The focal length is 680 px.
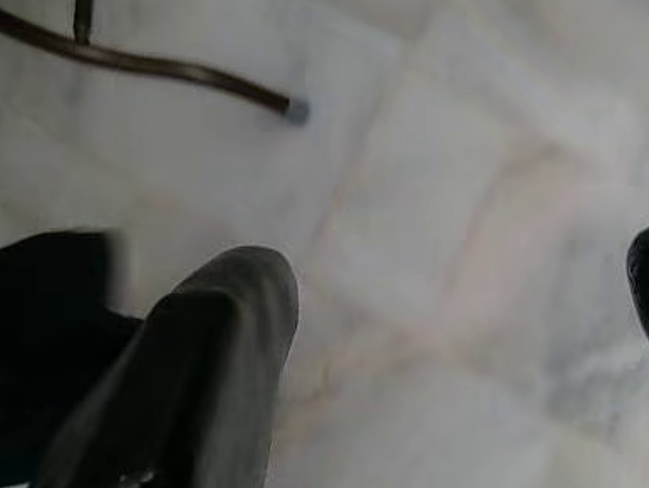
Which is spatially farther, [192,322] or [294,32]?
[294,32]

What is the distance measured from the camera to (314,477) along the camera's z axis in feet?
2.12

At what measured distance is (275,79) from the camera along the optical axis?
0.79 m

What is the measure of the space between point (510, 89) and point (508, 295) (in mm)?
236

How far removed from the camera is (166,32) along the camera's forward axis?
837mm

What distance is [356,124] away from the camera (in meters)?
0.75

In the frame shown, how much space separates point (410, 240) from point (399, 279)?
0.139ft

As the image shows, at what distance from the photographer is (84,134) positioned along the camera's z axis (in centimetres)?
82.7

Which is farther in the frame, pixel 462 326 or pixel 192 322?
pixel 462 326

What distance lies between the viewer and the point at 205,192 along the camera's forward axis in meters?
0.77

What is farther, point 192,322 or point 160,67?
point 160,67

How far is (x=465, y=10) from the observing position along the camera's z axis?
78.6 centimetres

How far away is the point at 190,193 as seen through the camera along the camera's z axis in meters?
0.78

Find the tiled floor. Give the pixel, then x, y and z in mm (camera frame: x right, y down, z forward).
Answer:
[527, 118], at (220, -136, 727)

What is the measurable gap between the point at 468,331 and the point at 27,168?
0.55 metres

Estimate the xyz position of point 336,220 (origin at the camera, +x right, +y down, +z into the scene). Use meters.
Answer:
(0.013, -0.024, 0.720)

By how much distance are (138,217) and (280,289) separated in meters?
0.72

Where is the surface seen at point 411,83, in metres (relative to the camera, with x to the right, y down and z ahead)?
(0.098, -0.181, 0.760)
